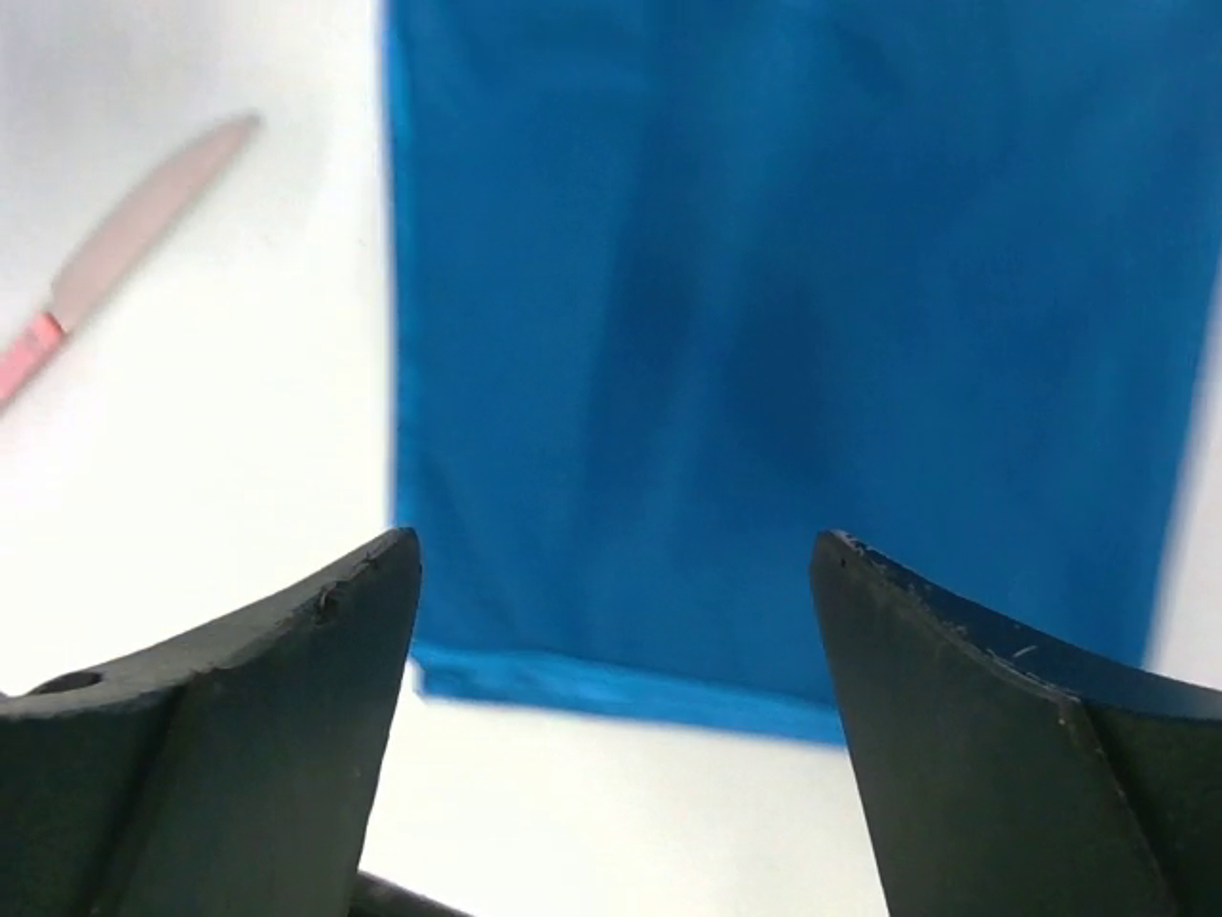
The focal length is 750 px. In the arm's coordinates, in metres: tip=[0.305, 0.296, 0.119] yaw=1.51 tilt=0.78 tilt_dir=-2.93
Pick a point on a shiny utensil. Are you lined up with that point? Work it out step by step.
Shiny utensil: at (155, 205)
Going straight down, the gripper lands at: (692, 474)
Error right in the image ≈ -0.201 m
Error up in the image ≈ 0.093 m
Image right, in the arm's axes = (cos(yaw), sin(yaw)) = (cos(1.51), sin(1.51)) = (0.061, 0.998)
Image up, in the arm's axes = (-sin(yaw), cos(yaw)) = (-0.998, 0.061)
Move = error right × image right + error up × image up = -0.201 × (0.061, 0.998) + 0.093 × (-0.998, 0.061) = (-0.105, -0.195) m
Goal = tip + move = (0.305, 0.296) + (-0.105, -0.195) = (0.200, 0.101) m
Length of the move = √((-0.105)² + (-0.195)²) = 0.221 m
Lined up (within 0.02 m)? 0.221 ≥ 0.02, so no
